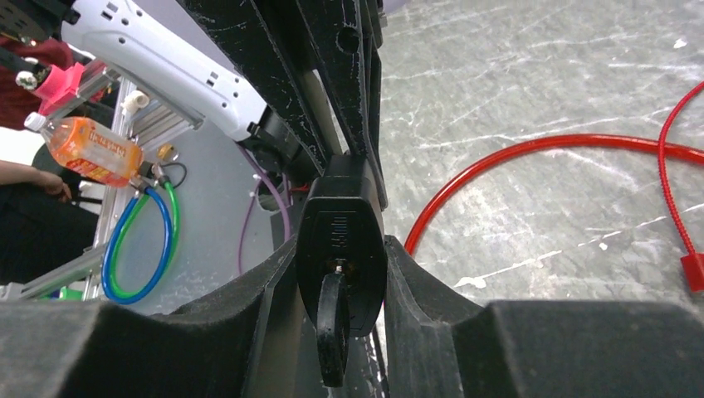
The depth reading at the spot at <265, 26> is eleven centimetres.
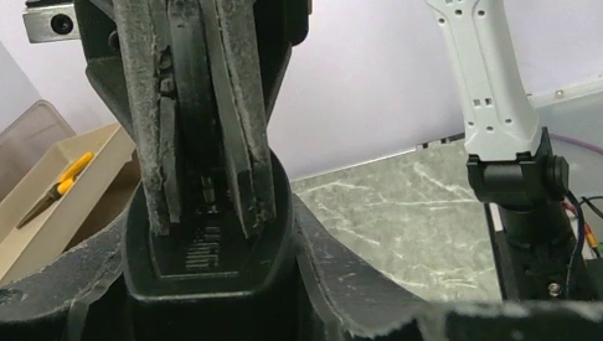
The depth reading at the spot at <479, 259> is sixty-six centimetres.
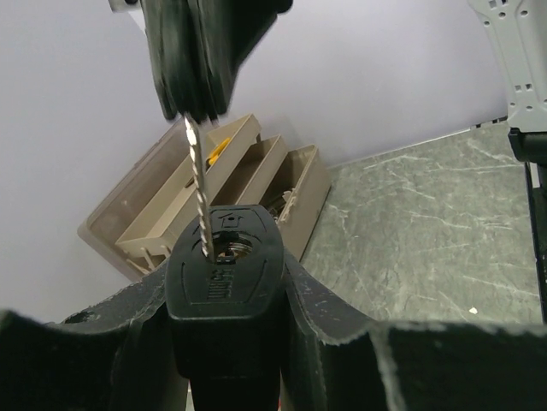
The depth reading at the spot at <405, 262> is sixty-two centimetres.
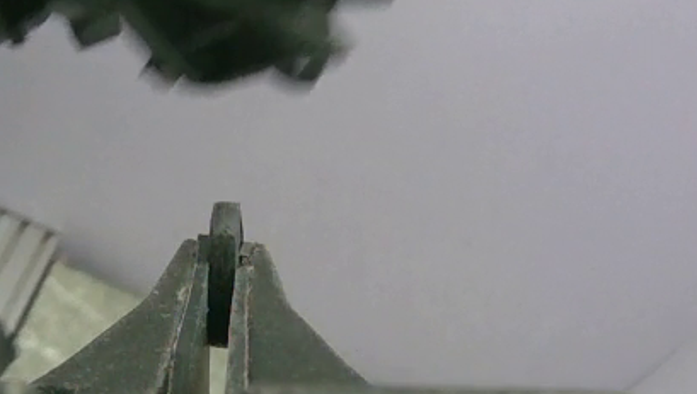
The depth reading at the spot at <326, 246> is eighty-six centimetres.
